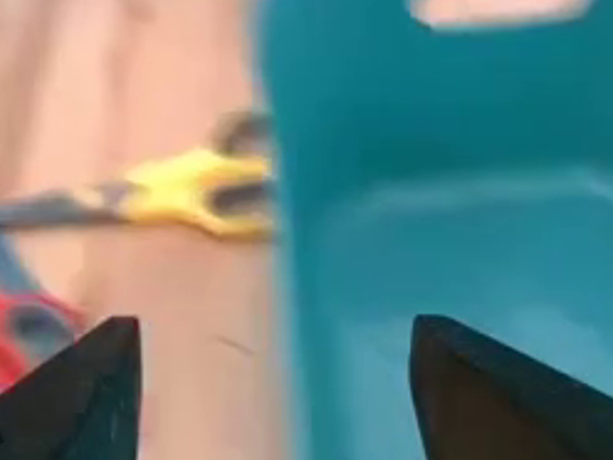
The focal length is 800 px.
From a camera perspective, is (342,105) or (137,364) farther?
(342,105)

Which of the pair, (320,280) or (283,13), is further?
(320,280)

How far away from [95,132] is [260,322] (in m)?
0.146

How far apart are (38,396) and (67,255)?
28.1 cm

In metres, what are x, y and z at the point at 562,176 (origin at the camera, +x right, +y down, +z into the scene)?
(0.106, -0.023, 0.354)

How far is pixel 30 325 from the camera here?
31.1 centimetres

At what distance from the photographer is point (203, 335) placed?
317 mm

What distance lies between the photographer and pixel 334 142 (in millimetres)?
326

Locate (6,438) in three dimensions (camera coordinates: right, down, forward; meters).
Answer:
(-0.026, 0.018, 0.066)

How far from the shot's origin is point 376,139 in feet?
1.101

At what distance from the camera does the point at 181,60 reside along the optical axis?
0.434 metres

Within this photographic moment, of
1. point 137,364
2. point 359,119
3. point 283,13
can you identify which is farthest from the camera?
point 359,119

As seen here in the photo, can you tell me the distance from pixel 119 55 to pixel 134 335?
36.7cm

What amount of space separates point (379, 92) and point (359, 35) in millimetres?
28

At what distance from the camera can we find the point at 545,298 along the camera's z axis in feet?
1.053

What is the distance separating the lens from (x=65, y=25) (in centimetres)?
46.0

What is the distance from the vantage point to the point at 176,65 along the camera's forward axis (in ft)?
1.413

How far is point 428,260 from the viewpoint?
0.334 meters

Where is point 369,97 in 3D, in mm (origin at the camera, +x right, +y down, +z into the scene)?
(24, -52, 321)

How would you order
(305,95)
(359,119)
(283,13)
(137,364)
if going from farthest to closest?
(359,119) > (305,95) > (283,13) > (137,364)

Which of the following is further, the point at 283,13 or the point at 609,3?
the point at 609,3

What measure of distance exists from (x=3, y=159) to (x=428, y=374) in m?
0.334

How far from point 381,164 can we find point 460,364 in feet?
0.843
